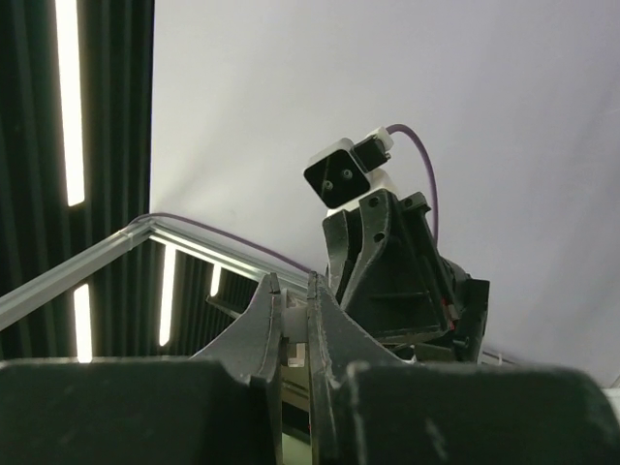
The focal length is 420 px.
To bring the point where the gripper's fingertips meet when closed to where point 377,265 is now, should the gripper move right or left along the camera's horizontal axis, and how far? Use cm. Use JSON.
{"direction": "right", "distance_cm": 4.5}

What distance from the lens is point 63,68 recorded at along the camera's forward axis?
6.296 feet

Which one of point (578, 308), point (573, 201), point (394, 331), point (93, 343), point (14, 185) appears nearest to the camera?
point (394, 331)

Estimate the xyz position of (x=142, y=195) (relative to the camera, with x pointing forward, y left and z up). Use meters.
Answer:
(2.790, 1.127, 0.250)

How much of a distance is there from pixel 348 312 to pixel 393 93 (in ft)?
1.626

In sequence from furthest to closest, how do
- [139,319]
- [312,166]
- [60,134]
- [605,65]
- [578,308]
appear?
[139,319] → [60,134] → [578,308] → [605,65] → [312,166]

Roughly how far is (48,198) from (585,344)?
7.484 feet

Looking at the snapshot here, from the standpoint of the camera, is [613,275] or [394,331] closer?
[394,331]

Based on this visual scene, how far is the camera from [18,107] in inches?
70.66

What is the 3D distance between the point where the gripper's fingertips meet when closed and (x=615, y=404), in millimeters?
435

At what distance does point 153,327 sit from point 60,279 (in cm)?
303.5

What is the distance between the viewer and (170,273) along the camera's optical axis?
11.211 feet

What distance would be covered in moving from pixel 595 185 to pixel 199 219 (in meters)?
0.682

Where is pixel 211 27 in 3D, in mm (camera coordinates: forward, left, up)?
(678, 161, 335)

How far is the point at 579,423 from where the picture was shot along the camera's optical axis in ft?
0.103

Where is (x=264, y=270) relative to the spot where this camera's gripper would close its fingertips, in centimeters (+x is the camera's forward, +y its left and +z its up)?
(66.8, 8.4, -5.7)

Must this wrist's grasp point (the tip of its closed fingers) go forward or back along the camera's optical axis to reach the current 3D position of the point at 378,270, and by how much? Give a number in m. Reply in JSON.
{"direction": "forward", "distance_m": 0.104}

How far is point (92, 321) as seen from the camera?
272.9 centimetres

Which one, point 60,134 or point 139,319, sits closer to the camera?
point 60,134

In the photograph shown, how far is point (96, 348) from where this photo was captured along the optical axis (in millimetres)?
2848

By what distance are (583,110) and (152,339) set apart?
11.660ft

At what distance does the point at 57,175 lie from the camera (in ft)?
6.850

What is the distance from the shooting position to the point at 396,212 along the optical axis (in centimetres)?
27.9

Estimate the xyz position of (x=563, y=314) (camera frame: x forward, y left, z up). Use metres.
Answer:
(0.688, -0.414, -0.134)

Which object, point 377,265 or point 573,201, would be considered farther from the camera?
point 573,201

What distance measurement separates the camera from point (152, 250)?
10.319ft

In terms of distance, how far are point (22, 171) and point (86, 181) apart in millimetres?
389
